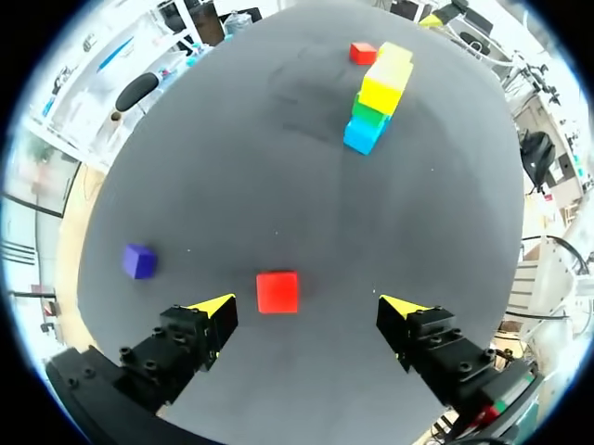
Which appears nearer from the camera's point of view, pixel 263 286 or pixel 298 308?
pixel 263 286

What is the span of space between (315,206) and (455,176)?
18.1cm

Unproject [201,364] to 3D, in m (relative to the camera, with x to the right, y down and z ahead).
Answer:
(-0.041, 0.055, 0.055)

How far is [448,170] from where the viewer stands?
0.185 meters

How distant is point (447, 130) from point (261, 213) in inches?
10.69

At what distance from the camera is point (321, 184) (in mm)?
185

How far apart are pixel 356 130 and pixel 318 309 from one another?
17.0 cm

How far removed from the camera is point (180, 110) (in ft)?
0.696

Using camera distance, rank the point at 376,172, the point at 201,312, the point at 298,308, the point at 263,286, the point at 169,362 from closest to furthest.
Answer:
the point at 169,362 < the point at 201,312 < the point at 263,286 < the point at 298,308 < the point at 376,172

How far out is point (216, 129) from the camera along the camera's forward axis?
0.661 feet

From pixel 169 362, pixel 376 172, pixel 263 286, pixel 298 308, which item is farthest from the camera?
pixel 376 172

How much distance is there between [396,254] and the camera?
6.75 inches

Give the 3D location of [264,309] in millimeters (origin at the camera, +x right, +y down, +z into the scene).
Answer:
(-31, 63, 138)

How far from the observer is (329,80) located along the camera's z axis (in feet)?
0.695

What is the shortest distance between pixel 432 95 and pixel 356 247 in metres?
0.275

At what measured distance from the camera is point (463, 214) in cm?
17.6

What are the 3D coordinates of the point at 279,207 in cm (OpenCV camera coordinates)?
(-2.5, -1.8, 18.2)

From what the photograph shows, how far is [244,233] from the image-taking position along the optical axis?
0.179 metres

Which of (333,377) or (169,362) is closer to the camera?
(169,362)

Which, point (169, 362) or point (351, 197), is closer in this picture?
point (169, 362)

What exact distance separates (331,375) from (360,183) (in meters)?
0.197

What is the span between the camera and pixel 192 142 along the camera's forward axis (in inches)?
7.86

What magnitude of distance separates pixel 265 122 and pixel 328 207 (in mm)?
123
